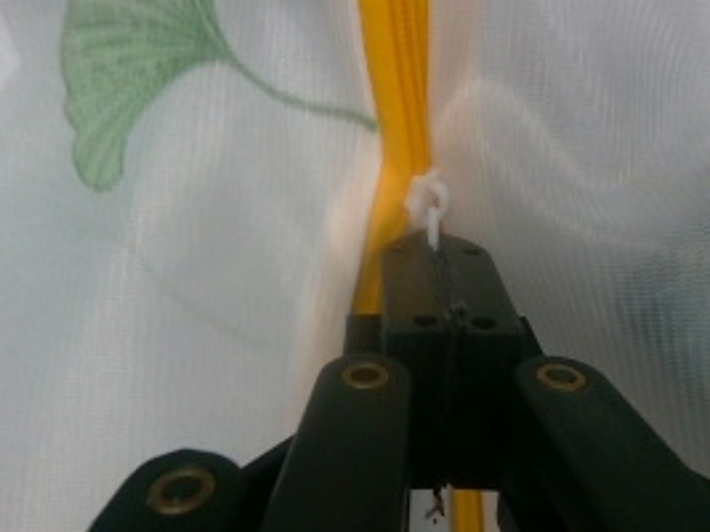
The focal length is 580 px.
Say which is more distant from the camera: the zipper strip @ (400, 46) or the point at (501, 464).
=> The zipper strip @ (400, 46).
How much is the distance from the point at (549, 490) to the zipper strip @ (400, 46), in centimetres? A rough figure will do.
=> Roughly 8 cm.
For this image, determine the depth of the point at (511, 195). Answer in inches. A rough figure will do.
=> Roughly 4 in.
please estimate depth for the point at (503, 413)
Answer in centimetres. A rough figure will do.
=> Roughly 7 cm.
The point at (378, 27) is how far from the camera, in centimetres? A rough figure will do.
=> Roughly 10 cm.
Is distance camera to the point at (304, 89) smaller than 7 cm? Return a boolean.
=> False
